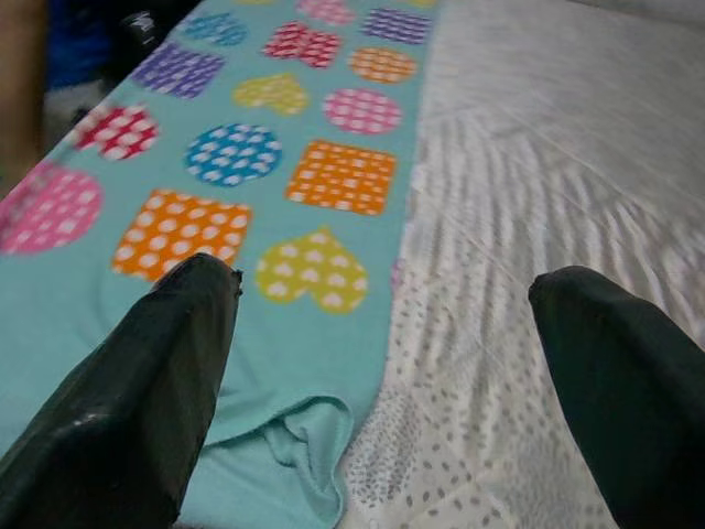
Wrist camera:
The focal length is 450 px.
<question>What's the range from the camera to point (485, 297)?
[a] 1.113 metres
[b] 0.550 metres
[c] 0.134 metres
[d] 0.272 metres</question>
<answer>[b] 0.550 metres</answer>
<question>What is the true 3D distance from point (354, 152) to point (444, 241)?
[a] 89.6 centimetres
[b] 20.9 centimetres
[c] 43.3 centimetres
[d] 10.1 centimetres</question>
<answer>[b] 20.9 centimetres</answer>
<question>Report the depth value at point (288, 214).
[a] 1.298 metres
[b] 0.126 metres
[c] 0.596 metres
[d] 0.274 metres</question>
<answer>[c] 0.596 metres</answer>
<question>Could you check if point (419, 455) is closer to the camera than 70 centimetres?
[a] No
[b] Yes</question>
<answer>[b] Yes</answer>
